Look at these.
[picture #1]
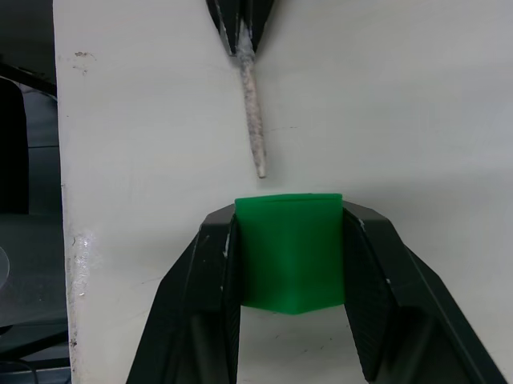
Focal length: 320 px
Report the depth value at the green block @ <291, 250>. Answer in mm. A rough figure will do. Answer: It's roughly 76mm from the lens.
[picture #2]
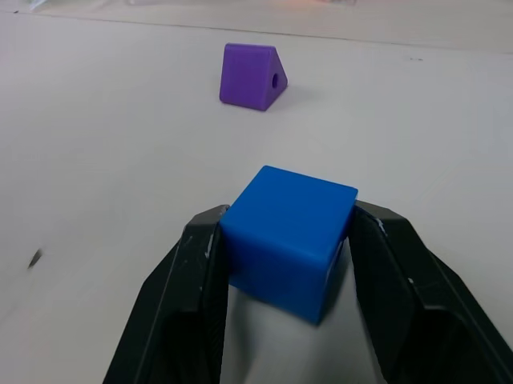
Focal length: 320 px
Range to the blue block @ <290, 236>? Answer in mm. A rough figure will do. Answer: Roughly 76mm.
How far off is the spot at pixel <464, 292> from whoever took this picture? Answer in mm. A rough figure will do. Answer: Approximately 60mm.
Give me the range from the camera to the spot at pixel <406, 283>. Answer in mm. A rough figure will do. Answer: I'd say 60mm.
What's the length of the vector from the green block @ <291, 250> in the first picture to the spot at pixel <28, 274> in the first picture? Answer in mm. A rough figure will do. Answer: Around 247mm.
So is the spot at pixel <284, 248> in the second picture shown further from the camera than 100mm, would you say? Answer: No.
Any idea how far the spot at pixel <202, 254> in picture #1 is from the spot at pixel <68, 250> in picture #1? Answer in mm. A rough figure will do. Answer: Roughly 59mm.
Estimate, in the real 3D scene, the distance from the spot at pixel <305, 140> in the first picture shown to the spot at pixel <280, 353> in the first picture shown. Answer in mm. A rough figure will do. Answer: ~65mm
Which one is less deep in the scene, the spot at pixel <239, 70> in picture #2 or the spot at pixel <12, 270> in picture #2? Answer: I'd say the spot at pixel <12, 270> in picture #2.
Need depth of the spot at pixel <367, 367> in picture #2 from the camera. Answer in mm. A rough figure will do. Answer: It's roughly 78mm from the lens.
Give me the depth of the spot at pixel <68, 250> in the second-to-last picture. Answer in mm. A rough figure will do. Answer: Close to 101mm.
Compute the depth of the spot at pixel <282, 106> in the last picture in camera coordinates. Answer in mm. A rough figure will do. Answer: The spot at pixel <282, 106> in the last picture sits about 170mm away.
